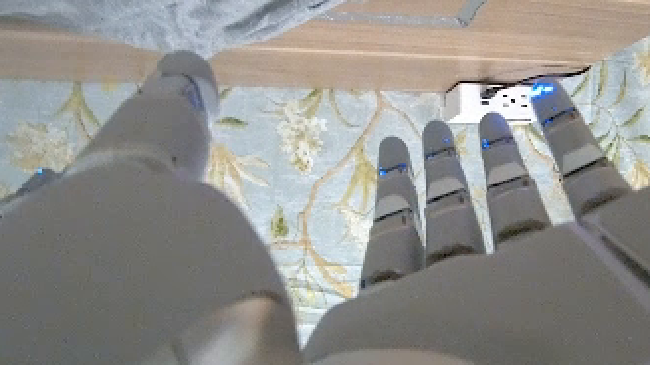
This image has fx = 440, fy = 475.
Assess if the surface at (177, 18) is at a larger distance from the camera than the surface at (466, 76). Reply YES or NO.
NO.
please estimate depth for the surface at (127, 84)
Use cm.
It's 70.1 cm away.
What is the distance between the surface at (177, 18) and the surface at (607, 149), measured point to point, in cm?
About 64.9 cm.
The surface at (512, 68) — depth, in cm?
It's roughly 55.8 cm from the lens.
